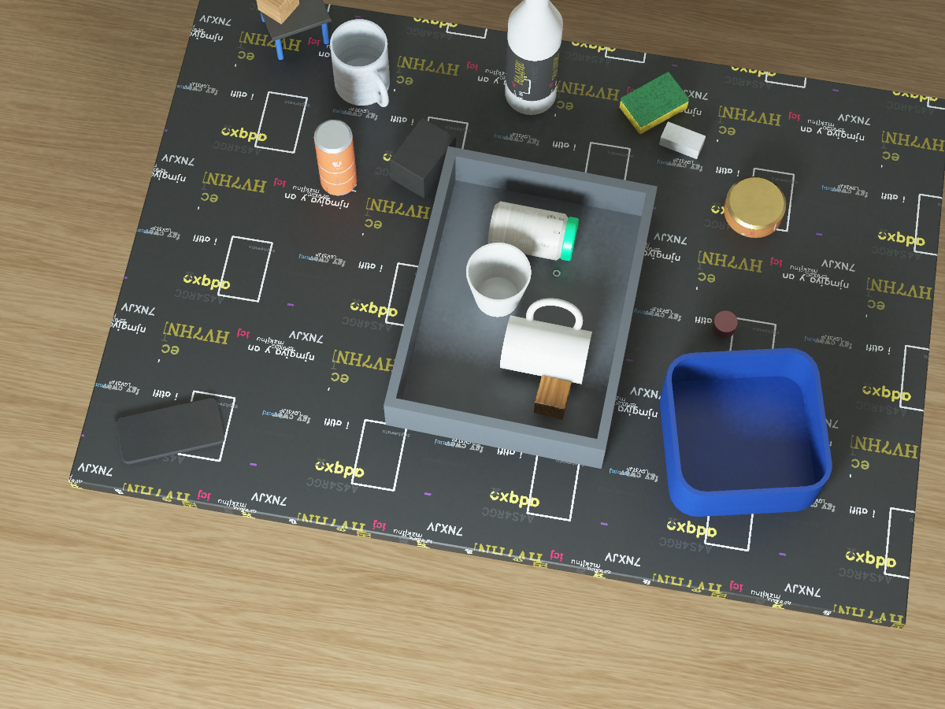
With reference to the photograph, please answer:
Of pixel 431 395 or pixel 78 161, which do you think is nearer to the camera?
pixel 431 395

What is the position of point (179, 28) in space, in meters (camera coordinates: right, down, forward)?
(-0.578, -0.642, 3.592)

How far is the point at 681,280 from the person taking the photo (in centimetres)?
257.8

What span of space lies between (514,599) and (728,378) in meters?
0.802

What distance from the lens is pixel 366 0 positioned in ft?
11.876

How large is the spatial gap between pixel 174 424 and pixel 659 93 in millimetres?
849

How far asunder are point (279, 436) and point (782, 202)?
0.783 meters

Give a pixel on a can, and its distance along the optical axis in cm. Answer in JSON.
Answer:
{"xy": [335, 157], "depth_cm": 251.5}

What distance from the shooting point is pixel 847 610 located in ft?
7.870

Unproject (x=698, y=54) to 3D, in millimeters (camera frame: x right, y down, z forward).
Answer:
(443, -588, 3577)

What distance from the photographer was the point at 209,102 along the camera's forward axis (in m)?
2.683

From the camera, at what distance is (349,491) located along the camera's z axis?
2457 millimetres

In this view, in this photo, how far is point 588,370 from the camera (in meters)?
2.522

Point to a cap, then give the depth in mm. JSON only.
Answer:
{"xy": [724, 324], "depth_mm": 2527}

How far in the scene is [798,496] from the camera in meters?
2.388

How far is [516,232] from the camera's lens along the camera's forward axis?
2533mm

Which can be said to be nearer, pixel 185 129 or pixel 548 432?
pixel 548 432

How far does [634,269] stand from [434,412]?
344mm

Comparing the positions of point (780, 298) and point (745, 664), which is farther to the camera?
point (745, 664)
